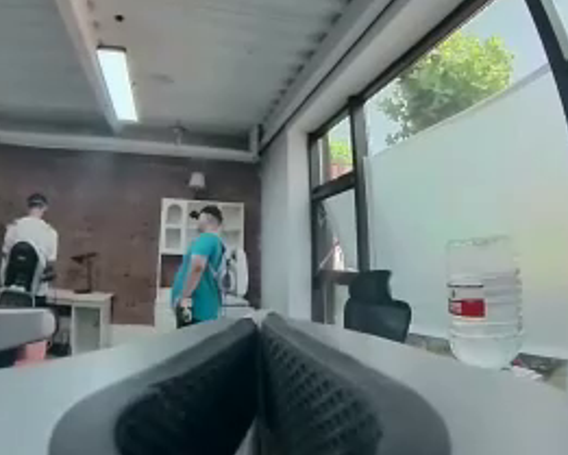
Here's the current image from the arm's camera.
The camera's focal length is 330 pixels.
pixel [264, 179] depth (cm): 487.4
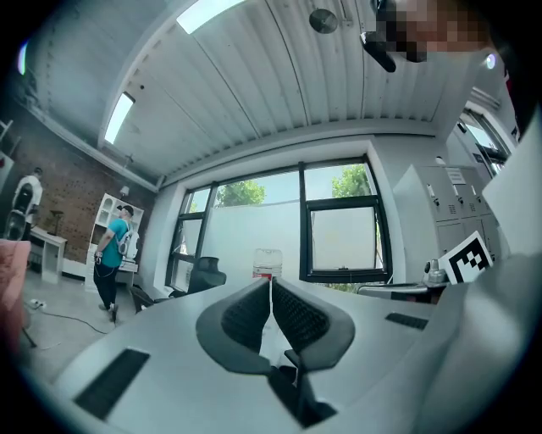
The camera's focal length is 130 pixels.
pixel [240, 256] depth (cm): 194.8
